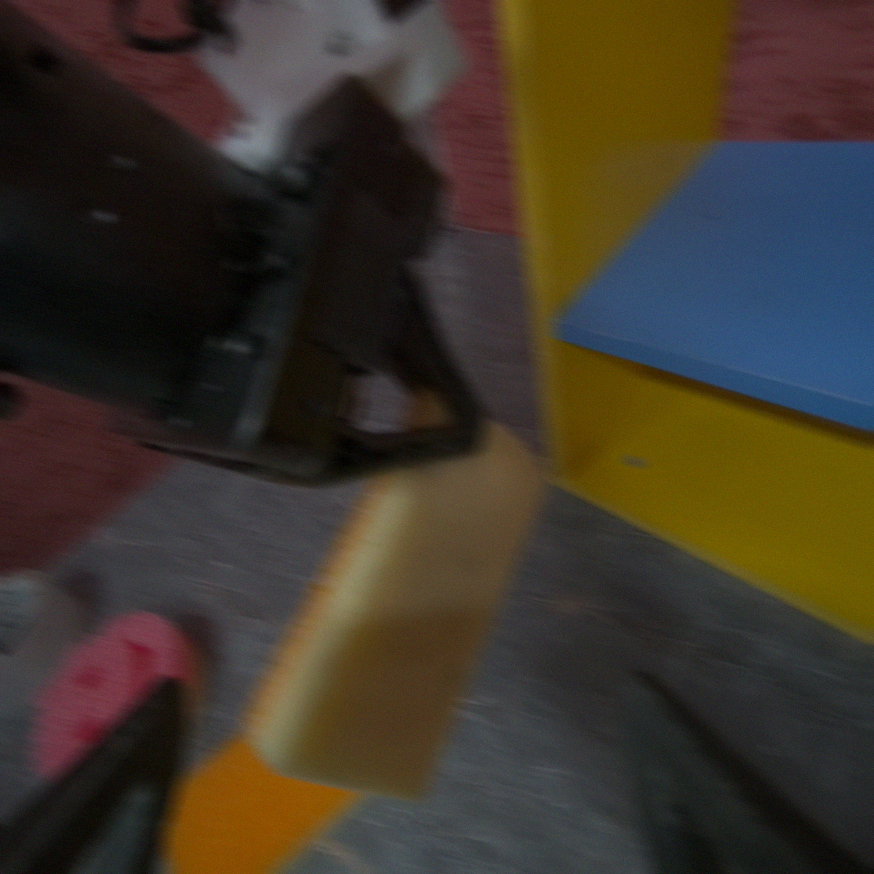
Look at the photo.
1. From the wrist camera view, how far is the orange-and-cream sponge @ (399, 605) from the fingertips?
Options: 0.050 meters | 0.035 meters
0.050 meters
